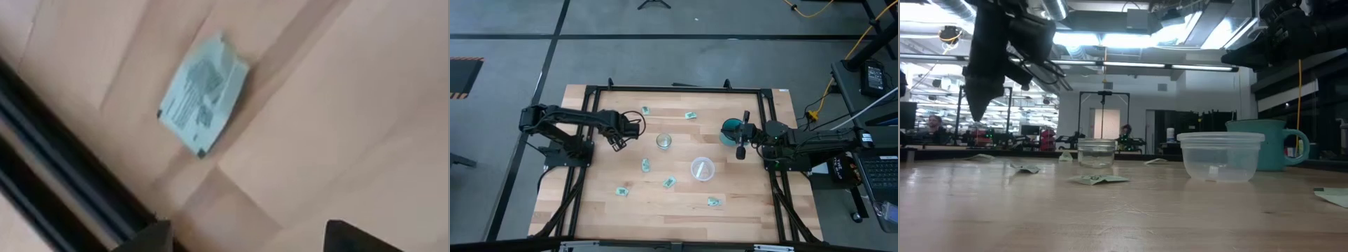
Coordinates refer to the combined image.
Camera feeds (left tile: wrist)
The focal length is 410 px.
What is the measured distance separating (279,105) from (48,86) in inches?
5.75

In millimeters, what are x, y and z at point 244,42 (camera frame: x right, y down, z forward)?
(9, -37, 190)

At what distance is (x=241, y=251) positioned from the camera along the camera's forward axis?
21.8 cm

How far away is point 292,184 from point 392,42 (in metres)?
0.075

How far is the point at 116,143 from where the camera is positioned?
0.774 ft

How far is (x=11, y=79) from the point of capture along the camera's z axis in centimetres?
25.6

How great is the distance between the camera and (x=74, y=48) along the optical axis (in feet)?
0.760

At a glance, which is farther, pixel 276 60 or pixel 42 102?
pixel 42 102

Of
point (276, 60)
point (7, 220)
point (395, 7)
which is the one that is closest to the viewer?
point (395, 7)

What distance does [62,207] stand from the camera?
25.4 cm

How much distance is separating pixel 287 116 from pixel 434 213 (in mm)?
75

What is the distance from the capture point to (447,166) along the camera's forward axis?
166 mm

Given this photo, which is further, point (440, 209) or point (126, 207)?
point (126, 207)

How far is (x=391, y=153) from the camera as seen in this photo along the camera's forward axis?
17.4cm

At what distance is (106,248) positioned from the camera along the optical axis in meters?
0.245

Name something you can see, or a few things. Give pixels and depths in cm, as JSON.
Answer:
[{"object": "black frame rail", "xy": [23, 162], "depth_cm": 25.9}]

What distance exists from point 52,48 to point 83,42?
0.083 feet

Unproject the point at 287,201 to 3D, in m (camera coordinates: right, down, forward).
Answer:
(0.031, 0.038, 0.199)
